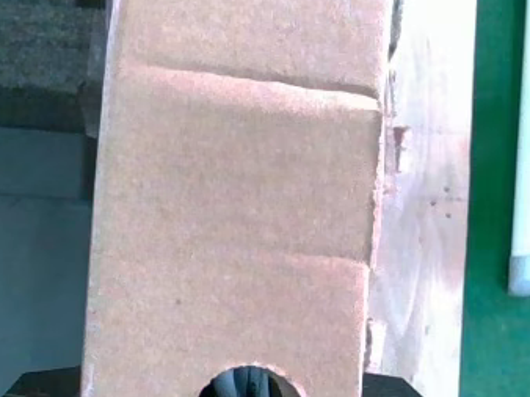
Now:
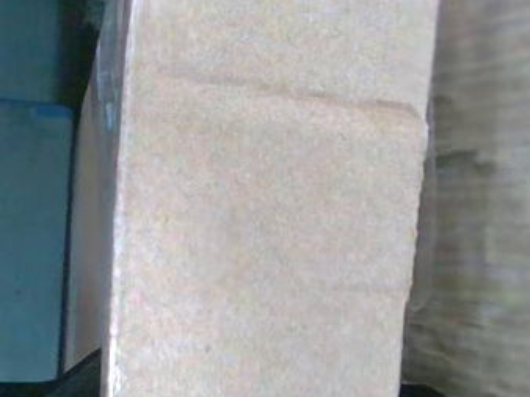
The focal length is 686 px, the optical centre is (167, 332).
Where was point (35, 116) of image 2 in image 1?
[67, 206]
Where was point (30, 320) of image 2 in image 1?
[65, 335]
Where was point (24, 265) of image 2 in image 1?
[61, 299]
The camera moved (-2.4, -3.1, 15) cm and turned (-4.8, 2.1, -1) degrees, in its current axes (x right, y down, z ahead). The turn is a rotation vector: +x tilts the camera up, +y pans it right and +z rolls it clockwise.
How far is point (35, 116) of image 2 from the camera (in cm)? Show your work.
Match in image 1: (67, 206)
Lens distortion: small
With the camera's turn undone = (67, 206) rotated by (4.8, -2.1, 1) degrees = (42, 143)
Shift in y = 143 − 116 = 27 px
Pixels from centre = 143 − 332 = -189 px
Depth = (focal length × move down − pixels from centre × move ahead) ÷ shift = (686 × (-3.1) − (-189) × 15) ÷ 27 = (-2126.6 − (-2835)) ÷ 27 = 708.4 ÷ 27 = 26.2 cm
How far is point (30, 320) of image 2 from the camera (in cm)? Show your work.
Match in image 1: (65, 335)
Lens distortion: small
With the camera's turn undone = (65, 335) rotated by (4.8, -2.1, 1) degrees = (39, 275)
Shift in y = 275 − 320 = -45 px
Pixels from centre = 275 − 332 = -57 px
Depth = (focal length × move down − pixels from centre × move ahead) ÷ shift = (686 × (-3.1) − (-57) × 15) ÷ (-45) = (-2126.6 − (-855)) ÷ (-45) = -1271.6 ÷ (-45) = 28.3 cm
